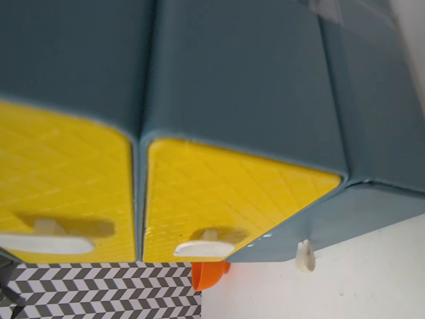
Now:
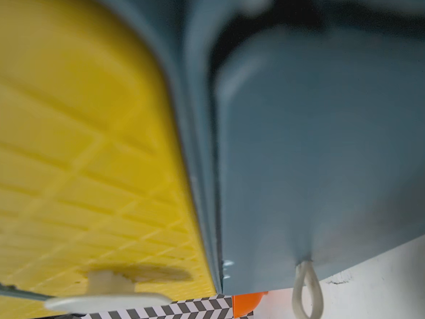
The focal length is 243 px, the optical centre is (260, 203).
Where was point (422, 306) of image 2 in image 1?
[352, 264]
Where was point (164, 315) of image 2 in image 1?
[112, 289]
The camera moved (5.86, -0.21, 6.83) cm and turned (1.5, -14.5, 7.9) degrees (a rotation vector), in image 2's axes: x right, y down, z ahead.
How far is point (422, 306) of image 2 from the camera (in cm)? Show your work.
Same point in image 1: (352, 264)
Lens distortion: small, but non-square pixels can throw off triangulation
Depth: about 9.3 cm
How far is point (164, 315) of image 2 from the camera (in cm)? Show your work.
Same point in image 1: (112, 289)
Lens distortion: small, but non-square pixels can throw off triangulation
Depth: about 58.2 cm
